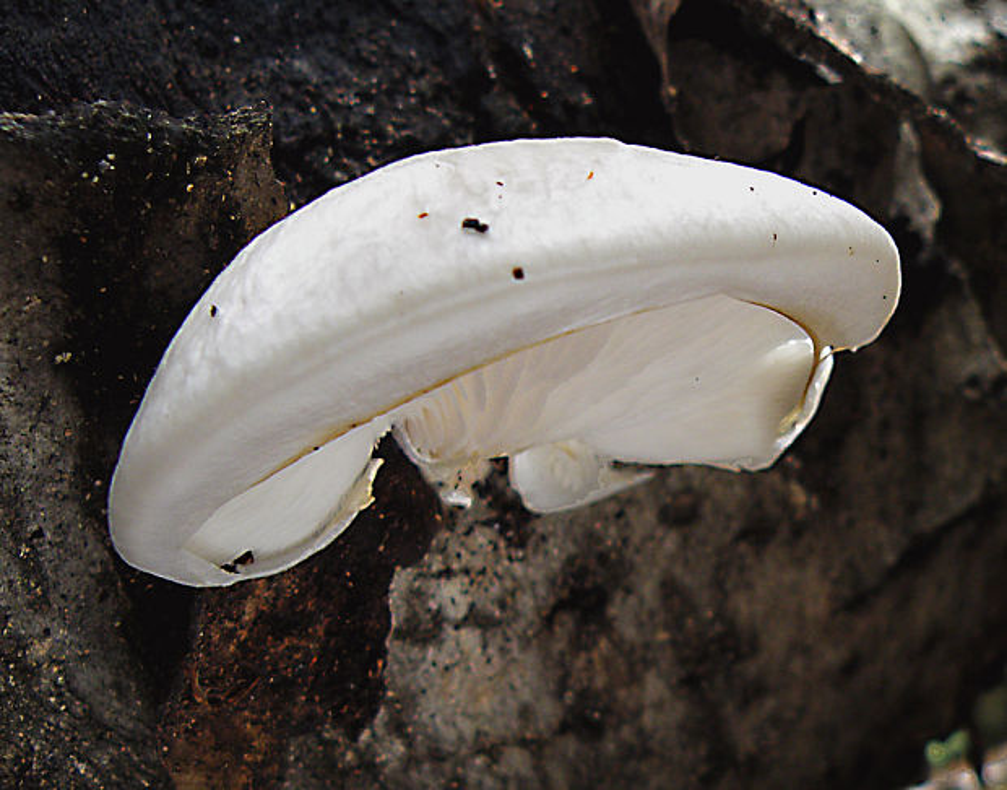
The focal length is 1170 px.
[request] distance camera the white mushroom at (492,342)
Give it in inches.
[reply] 3.4
[request] Please report the distance between the lens and pixel (236,151). Give it in inches.
[reply] 4.8
[request] Is pixel (497,304) less than 1 inch away from where the picture was taken? Yes or no?
[reply] No.
[request] From where this photo was taken, how far away is pixel (605,256)? Give it in inches.
[reply] 3.3
[request] Pixel (605,256) from pixel (497,304), distance? Give it in inches.
[reply] 0.3
